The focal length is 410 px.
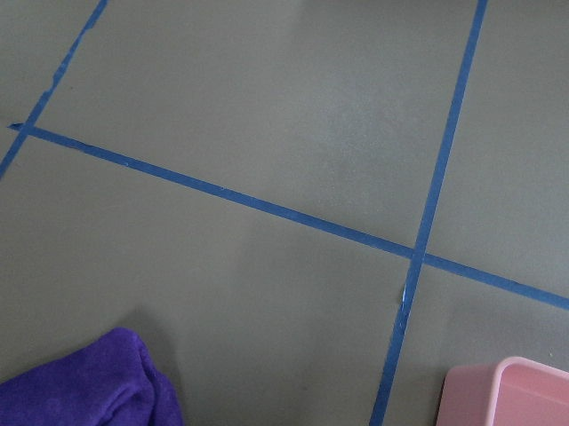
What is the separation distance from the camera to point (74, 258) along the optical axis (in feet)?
1.22

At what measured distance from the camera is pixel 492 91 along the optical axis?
0.42 m

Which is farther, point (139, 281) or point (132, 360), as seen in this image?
point (139, 281)

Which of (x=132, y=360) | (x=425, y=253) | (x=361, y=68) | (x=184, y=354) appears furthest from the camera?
(x=361, y=68)

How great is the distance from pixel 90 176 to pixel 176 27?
0.19 meters

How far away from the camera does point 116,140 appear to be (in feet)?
1.34

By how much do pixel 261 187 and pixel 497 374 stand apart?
0.794 ft

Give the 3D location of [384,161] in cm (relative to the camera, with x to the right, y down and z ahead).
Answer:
(9.6, -4.9, 40.1)

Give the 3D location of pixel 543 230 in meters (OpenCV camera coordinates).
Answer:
(0.239, 0.017, 0.380)

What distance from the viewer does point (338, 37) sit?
1.460 ft

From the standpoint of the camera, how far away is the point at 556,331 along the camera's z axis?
1.159 feet

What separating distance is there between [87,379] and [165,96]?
272 millimetres

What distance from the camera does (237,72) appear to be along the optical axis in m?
0.43

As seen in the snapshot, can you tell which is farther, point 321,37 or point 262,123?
point 321,37

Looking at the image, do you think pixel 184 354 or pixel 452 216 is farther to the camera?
pixel 452 216

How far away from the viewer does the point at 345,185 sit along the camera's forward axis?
0.39 metres

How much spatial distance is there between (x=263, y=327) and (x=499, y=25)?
408mm

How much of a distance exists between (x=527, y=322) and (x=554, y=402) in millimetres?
65

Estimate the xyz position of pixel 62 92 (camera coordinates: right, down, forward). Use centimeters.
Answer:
(-23.1, -12.3, 42.5)

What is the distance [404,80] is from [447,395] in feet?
0.99

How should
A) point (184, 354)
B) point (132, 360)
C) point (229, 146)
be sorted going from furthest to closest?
point (229, 146) > point (184, 354) > point (132, 360)

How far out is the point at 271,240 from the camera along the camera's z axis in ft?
1.24

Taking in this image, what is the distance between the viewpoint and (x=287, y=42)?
44.3 centimetres
